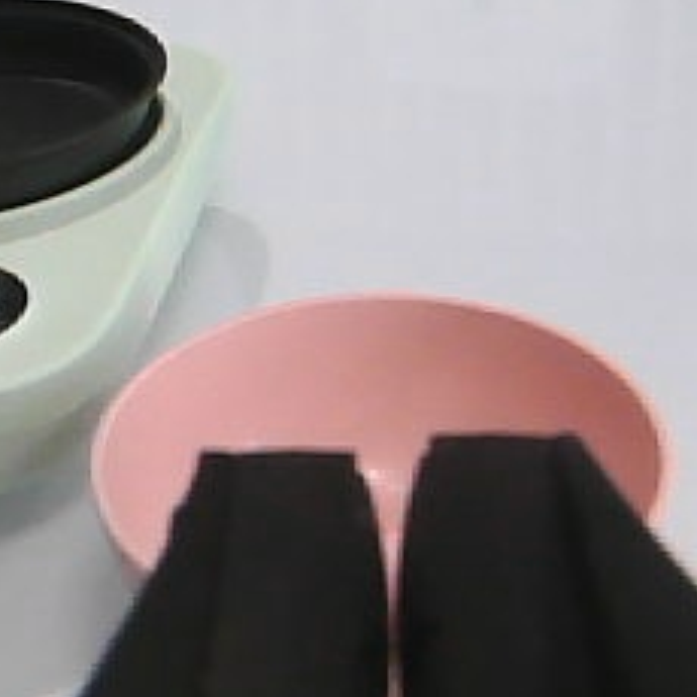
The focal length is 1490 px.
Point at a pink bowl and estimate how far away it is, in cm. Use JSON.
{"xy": [340, 374], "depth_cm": 40.0}
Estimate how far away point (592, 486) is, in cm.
10.2
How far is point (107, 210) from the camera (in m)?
0.455
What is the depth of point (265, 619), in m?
0.087
